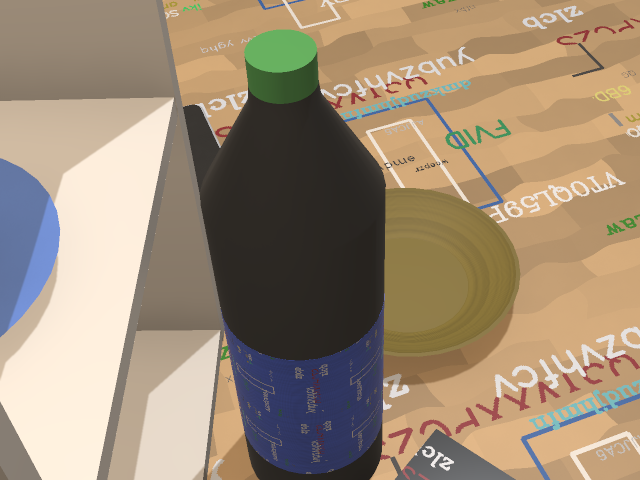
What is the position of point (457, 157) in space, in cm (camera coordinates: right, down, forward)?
(11.8, -7.1, 79.0)

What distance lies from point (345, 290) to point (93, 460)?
0.141m

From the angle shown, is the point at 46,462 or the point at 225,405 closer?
the point at 46,462

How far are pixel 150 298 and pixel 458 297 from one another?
22.3cm

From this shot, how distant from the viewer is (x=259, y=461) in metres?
0.565

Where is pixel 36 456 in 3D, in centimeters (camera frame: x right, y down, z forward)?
(-10.9, 8.3, 35.6)

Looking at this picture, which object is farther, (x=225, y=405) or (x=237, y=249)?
(x=225, y=405)

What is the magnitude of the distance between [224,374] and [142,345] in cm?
6.2

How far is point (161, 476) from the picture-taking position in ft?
1.903

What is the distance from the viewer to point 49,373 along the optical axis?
0.382m

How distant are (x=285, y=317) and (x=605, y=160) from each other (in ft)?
1.444

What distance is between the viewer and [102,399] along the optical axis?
37.2 cm

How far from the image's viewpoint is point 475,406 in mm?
621

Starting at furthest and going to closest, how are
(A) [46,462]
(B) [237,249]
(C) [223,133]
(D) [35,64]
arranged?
1. (C) [223,133]
2. (D) [35,64]
3. (B) [237,249]
4. (A) [46,462]

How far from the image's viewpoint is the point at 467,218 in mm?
714

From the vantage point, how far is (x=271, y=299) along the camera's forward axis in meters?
0.430

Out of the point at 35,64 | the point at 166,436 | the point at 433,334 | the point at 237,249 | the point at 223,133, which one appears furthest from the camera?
the point at 223,133

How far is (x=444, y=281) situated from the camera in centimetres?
69.1

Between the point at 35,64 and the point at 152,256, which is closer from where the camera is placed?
the point at 35,64

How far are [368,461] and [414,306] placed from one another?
14.4cm

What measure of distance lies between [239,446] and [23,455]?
1.130 feet

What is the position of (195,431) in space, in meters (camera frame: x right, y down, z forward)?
(-0.081, 0.125, 0.601)

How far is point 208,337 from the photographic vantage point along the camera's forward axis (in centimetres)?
65.3
